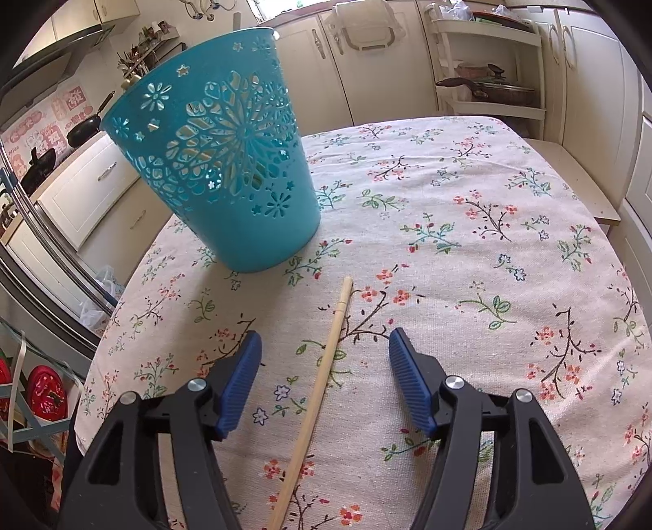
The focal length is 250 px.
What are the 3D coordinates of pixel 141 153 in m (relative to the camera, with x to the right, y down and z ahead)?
(-0.102, -0.066, 0.099)

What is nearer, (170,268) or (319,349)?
(319,349)

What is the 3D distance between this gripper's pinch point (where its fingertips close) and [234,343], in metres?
0.065

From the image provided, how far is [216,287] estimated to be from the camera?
7.55 inches

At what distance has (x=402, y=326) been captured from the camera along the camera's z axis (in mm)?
126

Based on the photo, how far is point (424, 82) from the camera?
0.691 meters

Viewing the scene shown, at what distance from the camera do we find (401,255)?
6.16 inches

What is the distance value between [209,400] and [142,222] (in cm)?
141.5

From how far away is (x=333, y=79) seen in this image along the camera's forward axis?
30.11 inches

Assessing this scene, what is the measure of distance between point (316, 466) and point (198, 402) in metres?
0.065

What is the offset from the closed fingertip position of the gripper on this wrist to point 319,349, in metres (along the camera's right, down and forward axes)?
(-0.005, 0.005, 0.004)

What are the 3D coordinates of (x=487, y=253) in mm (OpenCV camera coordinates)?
(102, -12, 136)

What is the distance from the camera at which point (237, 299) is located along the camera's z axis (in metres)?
0.175

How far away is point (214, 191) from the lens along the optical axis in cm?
12.8

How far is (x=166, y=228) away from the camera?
0.299 m

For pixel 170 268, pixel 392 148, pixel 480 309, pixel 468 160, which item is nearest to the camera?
pixel 480 309

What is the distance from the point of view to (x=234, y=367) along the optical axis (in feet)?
0.287

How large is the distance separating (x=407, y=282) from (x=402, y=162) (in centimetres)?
14.6

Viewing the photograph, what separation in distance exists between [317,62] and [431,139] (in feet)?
2.688

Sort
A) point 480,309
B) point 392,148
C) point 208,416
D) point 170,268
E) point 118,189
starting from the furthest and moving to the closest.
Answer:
point 118,189, point 392,148, point 170,268, point 480,309, point 208,416

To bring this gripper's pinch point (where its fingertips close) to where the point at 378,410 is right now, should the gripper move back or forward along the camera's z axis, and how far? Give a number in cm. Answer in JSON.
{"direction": "back", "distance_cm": 2.8}

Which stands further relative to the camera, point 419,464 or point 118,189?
point 118,189

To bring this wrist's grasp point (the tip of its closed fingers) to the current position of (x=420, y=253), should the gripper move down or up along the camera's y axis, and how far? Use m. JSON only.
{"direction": "up", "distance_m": 0.049}

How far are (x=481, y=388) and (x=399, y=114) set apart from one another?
104.2 centimetres

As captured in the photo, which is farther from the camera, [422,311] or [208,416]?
[422,311]

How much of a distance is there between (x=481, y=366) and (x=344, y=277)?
97 millimetres

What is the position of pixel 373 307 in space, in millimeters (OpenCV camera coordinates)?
(27, 19, 140)
